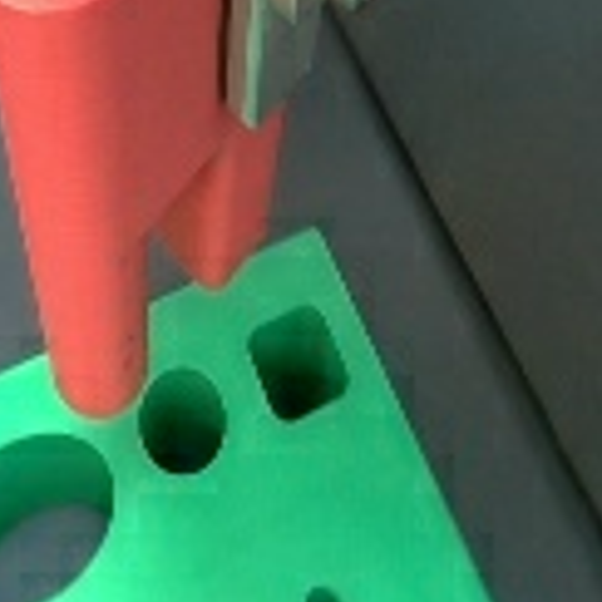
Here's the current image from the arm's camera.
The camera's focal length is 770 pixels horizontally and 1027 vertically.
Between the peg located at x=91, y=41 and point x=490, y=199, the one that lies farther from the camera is point x=490, y=199.
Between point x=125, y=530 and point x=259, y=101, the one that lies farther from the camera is point x=125, y=530.
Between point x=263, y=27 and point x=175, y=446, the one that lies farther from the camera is point x=175, y=446.
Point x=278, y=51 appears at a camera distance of twelve centimetres.
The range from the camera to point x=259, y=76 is twelve centimetres.
